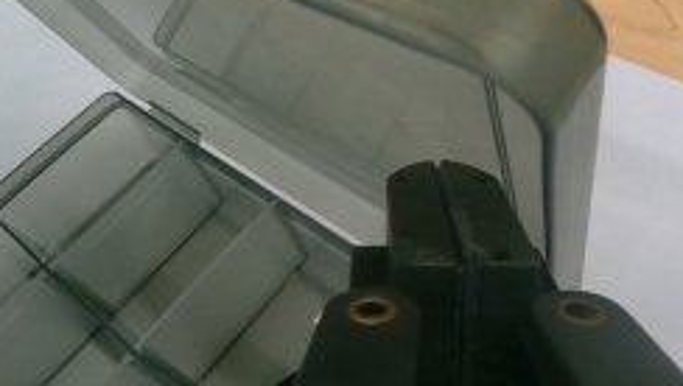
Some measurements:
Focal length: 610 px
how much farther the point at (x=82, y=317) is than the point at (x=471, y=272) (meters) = 0.152
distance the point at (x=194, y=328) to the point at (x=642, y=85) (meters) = 0.205
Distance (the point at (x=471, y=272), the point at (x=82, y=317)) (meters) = 0.191
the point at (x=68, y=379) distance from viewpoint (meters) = 0.229
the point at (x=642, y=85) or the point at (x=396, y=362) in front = point at (x=396, y=362)
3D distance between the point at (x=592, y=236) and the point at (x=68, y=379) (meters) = 0.199
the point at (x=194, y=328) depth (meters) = 0.200
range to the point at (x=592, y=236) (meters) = 0.219
